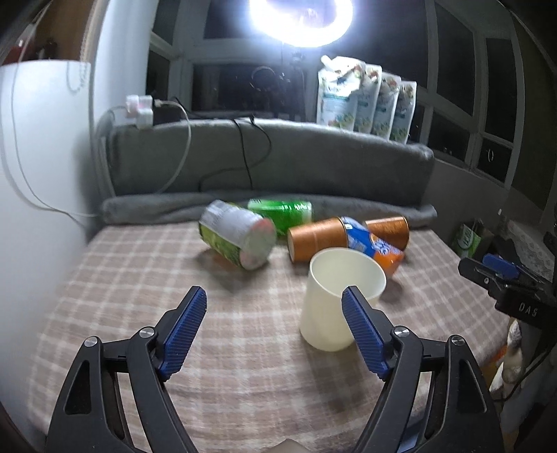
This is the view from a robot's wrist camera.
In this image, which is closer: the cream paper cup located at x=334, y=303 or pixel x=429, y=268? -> The cream paper cup located at x=334, y=303.
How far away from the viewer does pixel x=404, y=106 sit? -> Approx. 48.6 cm.
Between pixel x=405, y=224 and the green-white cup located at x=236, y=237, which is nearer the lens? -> The green-white cup located at x=236, y=237.
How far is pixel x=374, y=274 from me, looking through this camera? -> Approx. 19.6 cm.
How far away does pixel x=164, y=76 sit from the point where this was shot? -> Approx. 75.8 cm.
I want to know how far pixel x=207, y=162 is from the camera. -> Approx. 40.8 cm.
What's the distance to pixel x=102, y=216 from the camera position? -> Approx. 36.1 cm.
